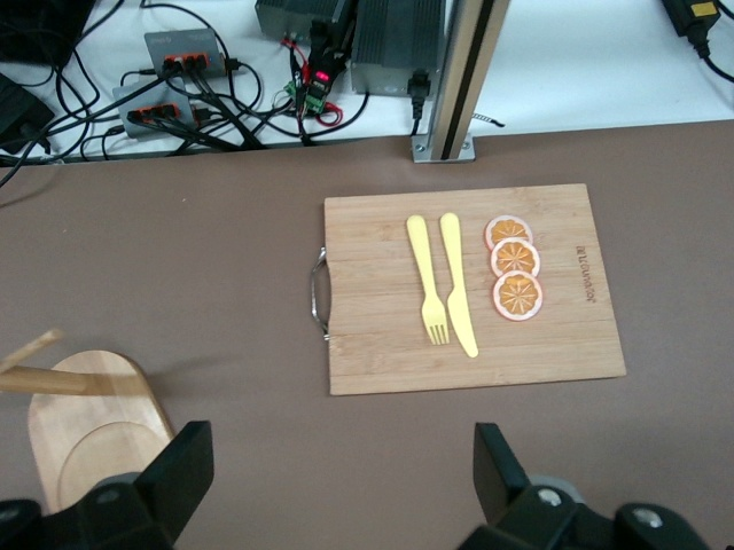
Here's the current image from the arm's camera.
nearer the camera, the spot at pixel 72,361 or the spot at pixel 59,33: the spot at pixel 72,361
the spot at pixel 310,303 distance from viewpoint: 533 millimeters
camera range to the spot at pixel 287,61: 640 millimeters
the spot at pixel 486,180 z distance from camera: 572 millimeters
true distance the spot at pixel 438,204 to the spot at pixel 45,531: 498 millimeters
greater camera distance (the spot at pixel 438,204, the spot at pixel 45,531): the spot at pixel 438,204
